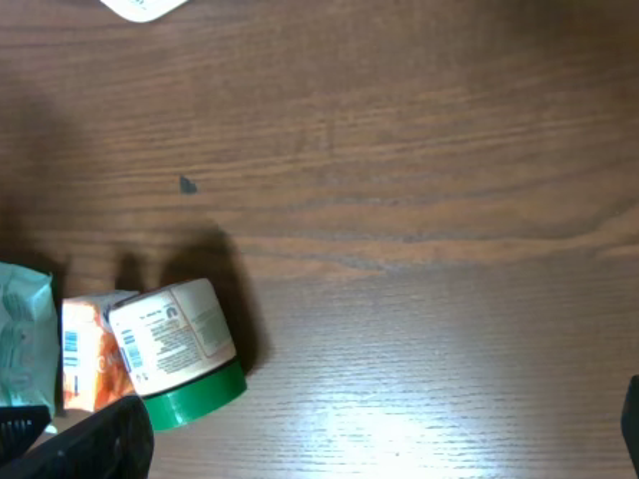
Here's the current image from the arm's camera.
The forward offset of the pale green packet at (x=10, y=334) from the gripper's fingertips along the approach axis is 22 centimeters.
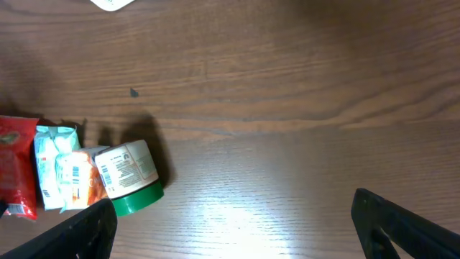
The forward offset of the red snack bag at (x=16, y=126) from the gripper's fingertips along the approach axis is 25 centimeters.
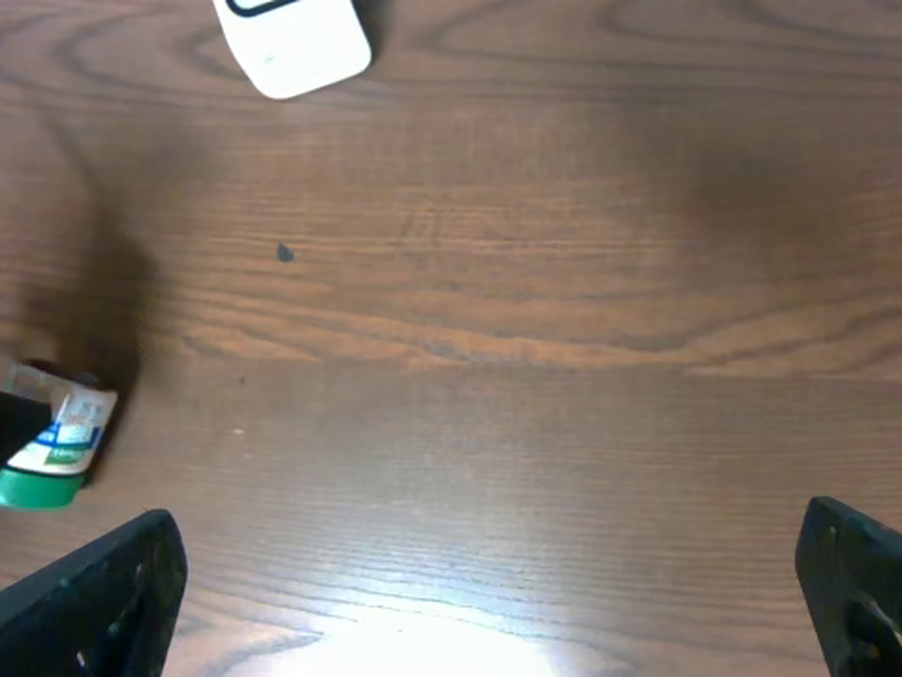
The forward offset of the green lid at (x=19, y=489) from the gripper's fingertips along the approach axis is 23 centimeters.
